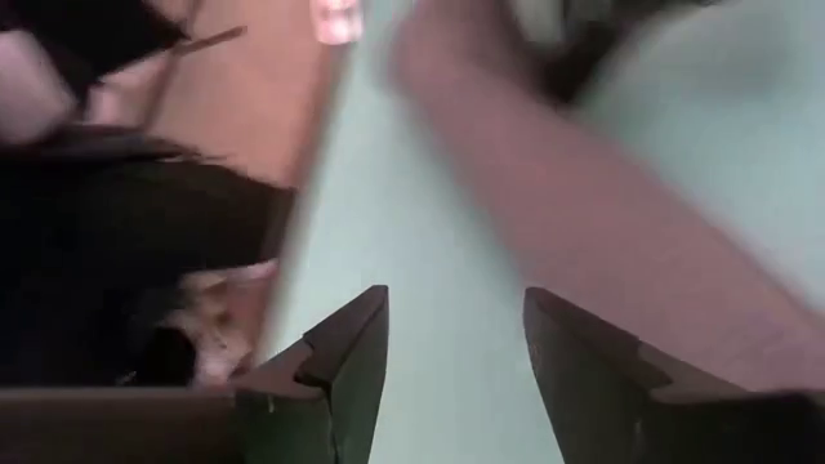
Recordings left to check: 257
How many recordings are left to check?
257 recordings
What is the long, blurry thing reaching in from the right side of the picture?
A person's bare arm
To get my fingers lined up with the spot at x=569, y=245, which way and how far do I move sideways (metres)? Return JSON. Use signs: + is right.
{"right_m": 0.071}
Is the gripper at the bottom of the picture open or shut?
The gripper is open.
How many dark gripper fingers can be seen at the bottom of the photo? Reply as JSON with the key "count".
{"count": 2}
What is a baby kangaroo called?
A joey
